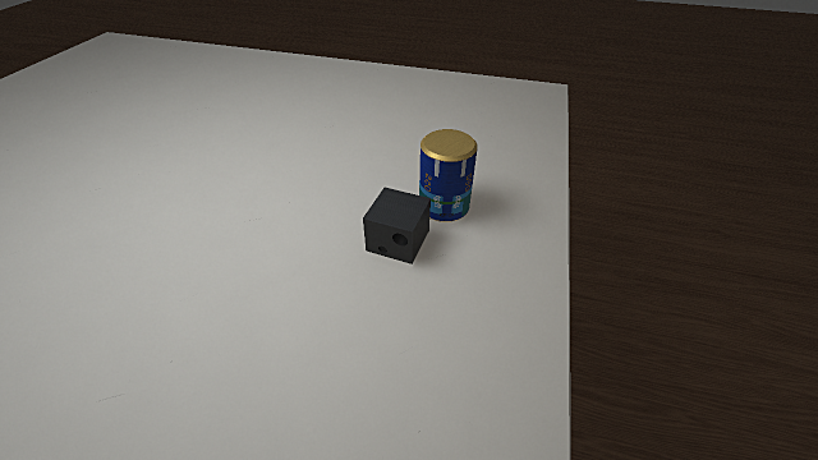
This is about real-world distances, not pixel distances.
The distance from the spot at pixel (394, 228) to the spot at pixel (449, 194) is 4 in.
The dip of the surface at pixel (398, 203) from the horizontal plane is 0 degrees.
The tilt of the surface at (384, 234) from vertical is 0 degrees.
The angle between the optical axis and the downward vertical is 46 degrees.
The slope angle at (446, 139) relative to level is 0 degrees.
